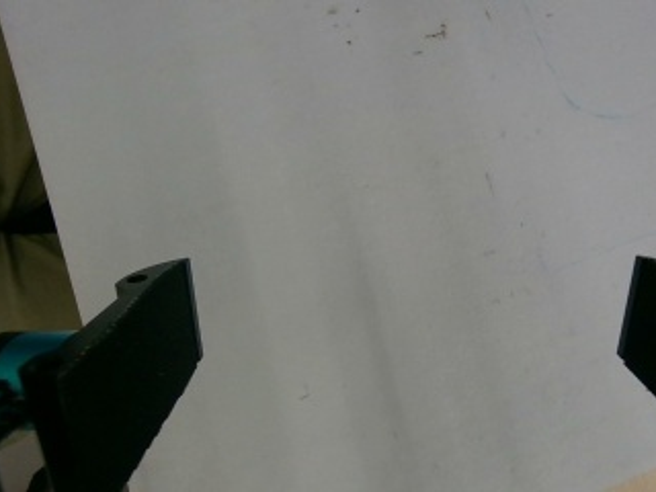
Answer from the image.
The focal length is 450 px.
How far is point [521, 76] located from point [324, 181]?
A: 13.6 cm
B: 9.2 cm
A
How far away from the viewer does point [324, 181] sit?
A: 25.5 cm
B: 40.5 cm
A
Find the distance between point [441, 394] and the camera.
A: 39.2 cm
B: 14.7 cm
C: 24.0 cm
C
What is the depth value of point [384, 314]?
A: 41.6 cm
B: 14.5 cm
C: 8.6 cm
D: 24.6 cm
D
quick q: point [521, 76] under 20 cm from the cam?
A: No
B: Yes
A
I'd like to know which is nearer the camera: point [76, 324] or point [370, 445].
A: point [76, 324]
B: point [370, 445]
B
